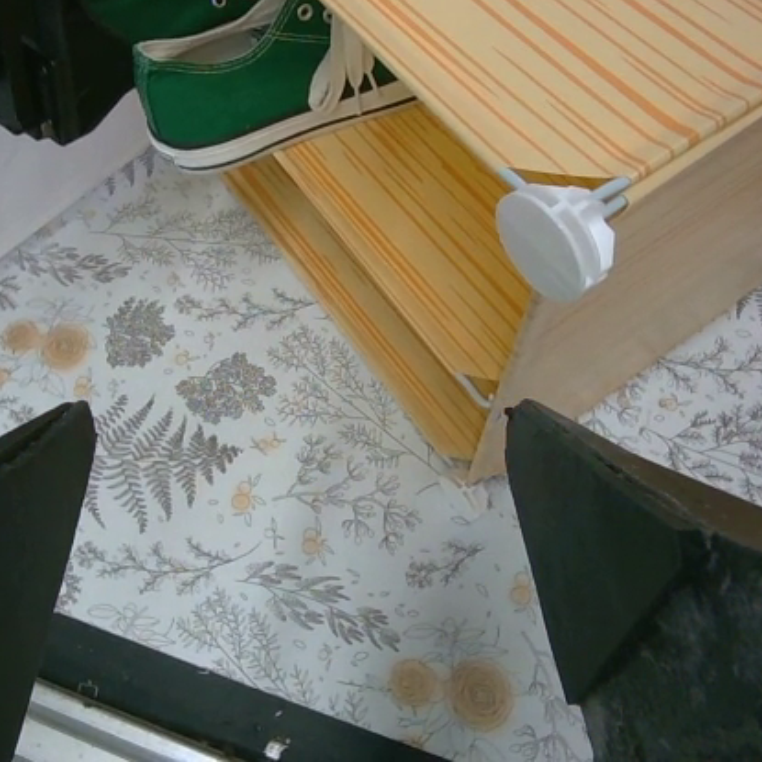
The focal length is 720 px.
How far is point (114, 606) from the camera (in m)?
0.480
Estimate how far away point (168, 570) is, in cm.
48.7
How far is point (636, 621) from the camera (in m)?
0.090
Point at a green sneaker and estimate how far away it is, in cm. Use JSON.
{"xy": [283, 74], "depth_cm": 41.4}
